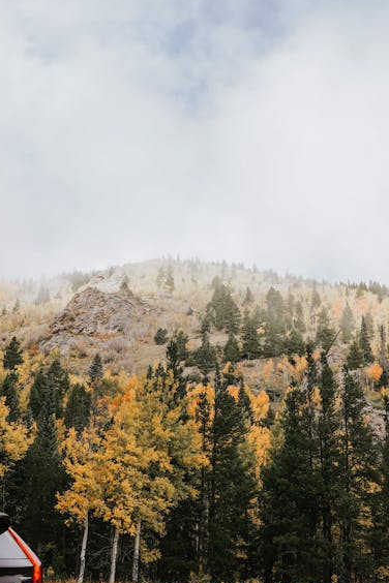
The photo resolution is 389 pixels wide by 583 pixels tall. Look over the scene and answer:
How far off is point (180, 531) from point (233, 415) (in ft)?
25.3

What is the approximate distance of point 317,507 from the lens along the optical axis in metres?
24.4

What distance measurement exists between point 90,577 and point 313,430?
18781 mm

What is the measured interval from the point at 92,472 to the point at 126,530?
446cm

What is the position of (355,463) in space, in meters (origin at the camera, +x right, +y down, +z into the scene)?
(9.46, 10.27, 27.21)

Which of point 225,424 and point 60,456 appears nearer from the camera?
point 225,424

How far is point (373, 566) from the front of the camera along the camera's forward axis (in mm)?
25784

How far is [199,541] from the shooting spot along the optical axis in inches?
1050

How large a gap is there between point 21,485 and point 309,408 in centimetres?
2696

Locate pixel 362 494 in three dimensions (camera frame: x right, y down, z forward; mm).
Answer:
(9606, 11752, 26400)

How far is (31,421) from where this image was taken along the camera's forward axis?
67939 millimetres

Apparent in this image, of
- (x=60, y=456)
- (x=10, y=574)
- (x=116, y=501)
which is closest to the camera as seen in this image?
(x=10, y=574)

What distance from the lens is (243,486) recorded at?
29426 millimetres

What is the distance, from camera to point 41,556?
33.3 meters

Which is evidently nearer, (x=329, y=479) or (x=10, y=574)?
(x=10, y=574)

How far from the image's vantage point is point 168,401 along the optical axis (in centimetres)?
2644

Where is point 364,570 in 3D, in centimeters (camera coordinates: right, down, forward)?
(973, 1607, 2632)

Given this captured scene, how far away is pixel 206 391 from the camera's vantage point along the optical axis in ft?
98.6

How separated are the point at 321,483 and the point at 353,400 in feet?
26.2

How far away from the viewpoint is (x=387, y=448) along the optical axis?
33.6 meters

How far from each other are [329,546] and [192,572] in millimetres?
7603

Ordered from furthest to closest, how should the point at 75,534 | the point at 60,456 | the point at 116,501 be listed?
the point at 60,456 > the point at 75,534 > the point at 116,501
